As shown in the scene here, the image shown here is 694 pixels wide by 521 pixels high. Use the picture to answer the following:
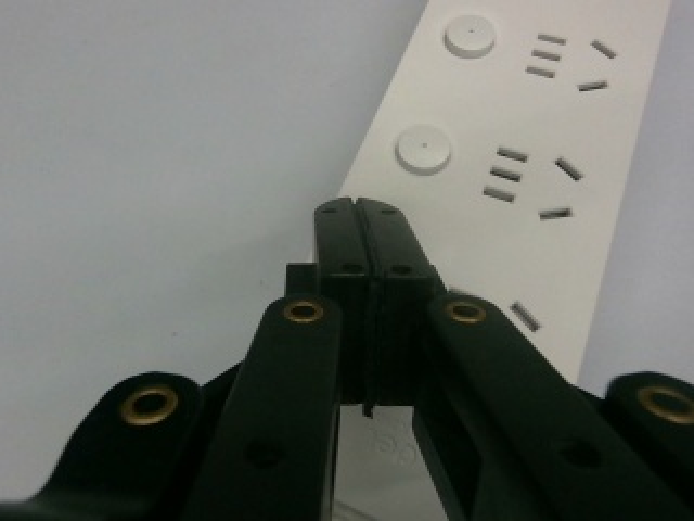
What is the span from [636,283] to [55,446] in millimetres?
179

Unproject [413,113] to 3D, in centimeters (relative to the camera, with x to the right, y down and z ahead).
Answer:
(1.9, -4.1, 13.4)

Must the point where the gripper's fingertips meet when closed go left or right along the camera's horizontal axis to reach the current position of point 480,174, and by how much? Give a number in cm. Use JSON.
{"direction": "right", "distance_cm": 3.1}

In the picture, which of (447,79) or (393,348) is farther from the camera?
(447,79)

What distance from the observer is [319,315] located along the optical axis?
0.075 m

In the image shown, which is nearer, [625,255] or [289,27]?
[625,255]

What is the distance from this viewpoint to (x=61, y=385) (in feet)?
0.459

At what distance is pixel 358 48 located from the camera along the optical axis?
0.605ft

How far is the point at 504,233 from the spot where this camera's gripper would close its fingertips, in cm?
3.8

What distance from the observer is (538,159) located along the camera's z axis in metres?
0.126

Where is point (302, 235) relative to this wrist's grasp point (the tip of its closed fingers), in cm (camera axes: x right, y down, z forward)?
(-1.9, -1.5, 4.3)

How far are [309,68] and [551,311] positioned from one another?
0.128 m

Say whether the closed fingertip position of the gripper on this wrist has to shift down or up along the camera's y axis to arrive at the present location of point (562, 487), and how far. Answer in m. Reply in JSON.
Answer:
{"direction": "down", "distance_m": 0.016}

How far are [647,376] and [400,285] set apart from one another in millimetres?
37

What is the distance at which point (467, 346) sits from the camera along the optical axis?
0.069 meters

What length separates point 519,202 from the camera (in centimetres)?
12.2

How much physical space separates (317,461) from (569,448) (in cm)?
2.8

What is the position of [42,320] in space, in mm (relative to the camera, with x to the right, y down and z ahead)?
(-101, 20, 148)

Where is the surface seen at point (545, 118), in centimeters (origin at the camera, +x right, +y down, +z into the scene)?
(5.4, -3.9, 13.1)

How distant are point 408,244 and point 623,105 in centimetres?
8.4

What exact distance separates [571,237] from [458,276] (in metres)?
0.029

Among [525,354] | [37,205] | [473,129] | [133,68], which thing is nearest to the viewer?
[525,354]

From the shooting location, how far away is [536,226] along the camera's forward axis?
119 mm

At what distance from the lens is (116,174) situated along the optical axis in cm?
16.9

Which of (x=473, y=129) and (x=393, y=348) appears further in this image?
(x=473, y=129)

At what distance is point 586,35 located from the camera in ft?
0.461

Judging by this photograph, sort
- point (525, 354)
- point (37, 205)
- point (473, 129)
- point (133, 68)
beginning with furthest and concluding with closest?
point (133, 68) → point (37, 205) → point (473, 129) → point (525, 354)
